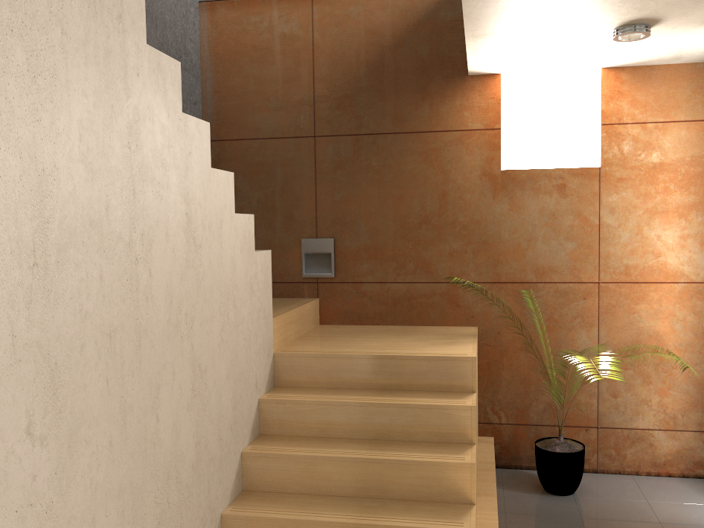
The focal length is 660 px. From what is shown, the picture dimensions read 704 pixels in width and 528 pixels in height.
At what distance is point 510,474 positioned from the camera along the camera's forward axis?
4162mm

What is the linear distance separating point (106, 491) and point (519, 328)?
2899 millimetres

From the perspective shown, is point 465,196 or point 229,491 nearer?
point 229,491

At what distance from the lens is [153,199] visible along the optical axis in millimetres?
2219

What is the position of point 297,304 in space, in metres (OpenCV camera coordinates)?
(-0.34, 0.25, 4.11)

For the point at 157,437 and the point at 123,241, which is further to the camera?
the point at 157,437

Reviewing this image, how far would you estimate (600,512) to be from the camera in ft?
11.8

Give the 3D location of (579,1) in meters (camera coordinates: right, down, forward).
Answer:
(0.98, -1.12, 2.83)

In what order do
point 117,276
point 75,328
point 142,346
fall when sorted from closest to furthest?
point 75,328, point 117,276, point 142,346

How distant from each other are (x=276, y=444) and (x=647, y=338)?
2.41 meters

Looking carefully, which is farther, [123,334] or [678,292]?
[678,292]

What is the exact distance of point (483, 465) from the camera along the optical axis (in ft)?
12.4

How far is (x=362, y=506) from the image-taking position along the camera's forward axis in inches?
111

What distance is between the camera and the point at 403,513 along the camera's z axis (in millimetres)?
2734

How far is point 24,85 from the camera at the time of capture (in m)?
1.60

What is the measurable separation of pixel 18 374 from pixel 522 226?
3230mm

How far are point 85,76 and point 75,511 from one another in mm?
1188

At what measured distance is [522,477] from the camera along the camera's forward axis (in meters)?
4.11

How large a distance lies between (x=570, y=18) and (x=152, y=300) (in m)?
2.26

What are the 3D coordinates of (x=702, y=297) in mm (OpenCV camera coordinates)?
(2129, 203, 3977)

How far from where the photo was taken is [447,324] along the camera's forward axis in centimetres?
429

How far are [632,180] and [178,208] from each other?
2865 mm

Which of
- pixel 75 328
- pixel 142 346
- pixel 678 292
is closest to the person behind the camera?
pixel 75 328
